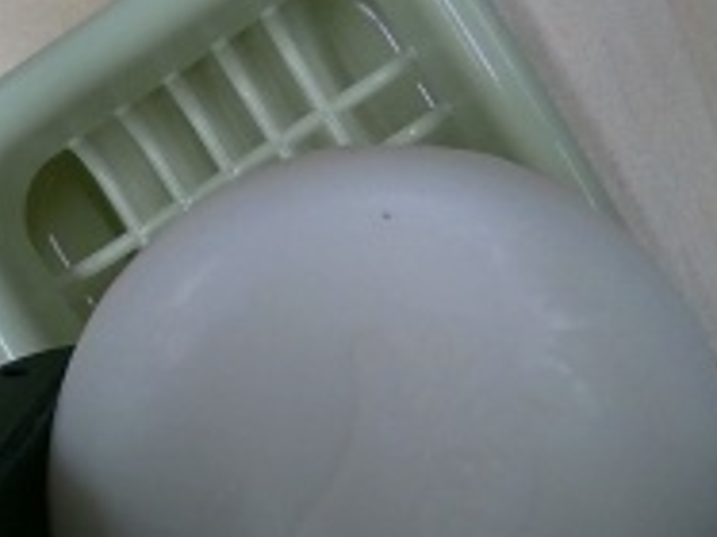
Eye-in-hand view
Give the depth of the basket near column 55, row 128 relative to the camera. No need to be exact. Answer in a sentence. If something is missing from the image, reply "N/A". The basket near column 55, row 128 has a depth from the camera of 12 cm.
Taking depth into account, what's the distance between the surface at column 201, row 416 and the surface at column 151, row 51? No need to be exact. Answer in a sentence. The direct distance between the surface at column 201, row 416 and the surface at column 151, row 51 works out to 6 cm.
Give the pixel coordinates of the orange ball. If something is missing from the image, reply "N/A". N/A
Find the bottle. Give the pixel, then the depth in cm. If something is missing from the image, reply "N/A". N/A
